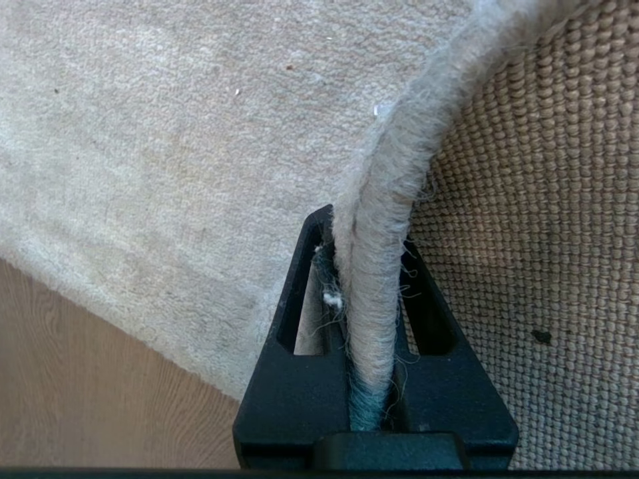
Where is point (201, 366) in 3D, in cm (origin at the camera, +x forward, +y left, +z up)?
(40.1, 11.0, -11.8)

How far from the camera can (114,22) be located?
0.31 metres

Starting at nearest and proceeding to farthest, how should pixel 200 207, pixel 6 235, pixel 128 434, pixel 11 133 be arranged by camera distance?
1. pixel 200 207
2. pixel 11 133
3. pixel 6 235
4. pixel 128 434

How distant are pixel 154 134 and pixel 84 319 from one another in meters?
0.25

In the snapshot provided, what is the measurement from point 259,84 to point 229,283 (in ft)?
0.51

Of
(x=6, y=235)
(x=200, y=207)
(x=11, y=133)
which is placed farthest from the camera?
(x=6, y=235)

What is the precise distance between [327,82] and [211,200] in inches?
5.01

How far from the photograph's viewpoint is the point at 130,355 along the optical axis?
17.98 inches

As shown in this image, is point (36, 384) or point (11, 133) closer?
point (11, 133)

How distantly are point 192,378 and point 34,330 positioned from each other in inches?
9.38

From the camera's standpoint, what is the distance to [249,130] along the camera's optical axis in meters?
0.29

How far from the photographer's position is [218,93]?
11.59 inches

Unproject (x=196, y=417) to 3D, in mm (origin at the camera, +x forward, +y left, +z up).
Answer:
(451, 130, -187)

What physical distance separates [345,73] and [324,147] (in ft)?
0.15

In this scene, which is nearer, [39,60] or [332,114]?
[332,114]

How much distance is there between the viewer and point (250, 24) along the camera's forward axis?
268mm

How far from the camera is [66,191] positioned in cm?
39.0

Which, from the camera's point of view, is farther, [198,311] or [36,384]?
[36,384]

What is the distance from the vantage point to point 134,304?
0.41 m

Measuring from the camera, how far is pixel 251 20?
0.877ft

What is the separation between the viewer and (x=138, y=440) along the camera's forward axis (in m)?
0.52

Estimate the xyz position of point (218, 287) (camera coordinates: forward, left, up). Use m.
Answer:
(0.355, 0.083, -0.039)

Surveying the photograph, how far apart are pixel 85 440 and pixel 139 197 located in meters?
0.41
